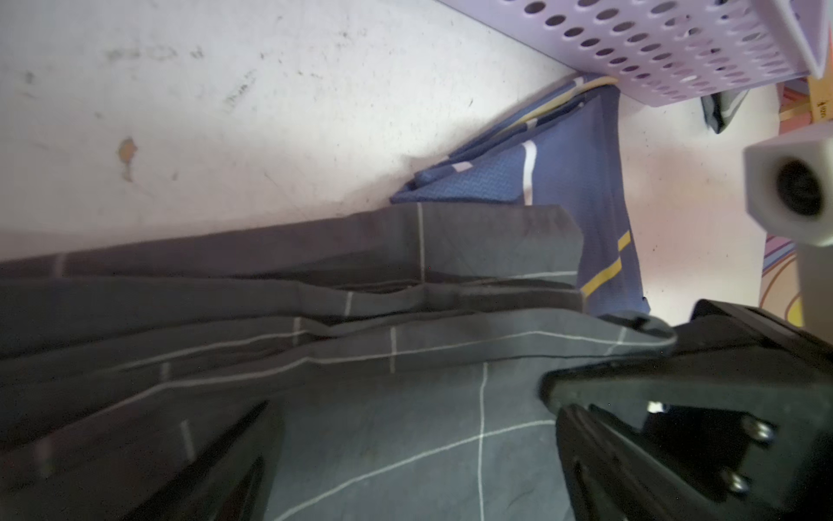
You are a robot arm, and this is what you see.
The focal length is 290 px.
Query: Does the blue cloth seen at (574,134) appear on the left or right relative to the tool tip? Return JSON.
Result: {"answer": "right"}
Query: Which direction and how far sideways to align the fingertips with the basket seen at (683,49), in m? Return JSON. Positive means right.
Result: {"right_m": 0.136}
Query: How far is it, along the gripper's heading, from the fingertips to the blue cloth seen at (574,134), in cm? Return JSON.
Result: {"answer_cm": 11.3}
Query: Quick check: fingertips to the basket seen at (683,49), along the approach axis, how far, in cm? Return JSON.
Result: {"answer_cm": 11.4}
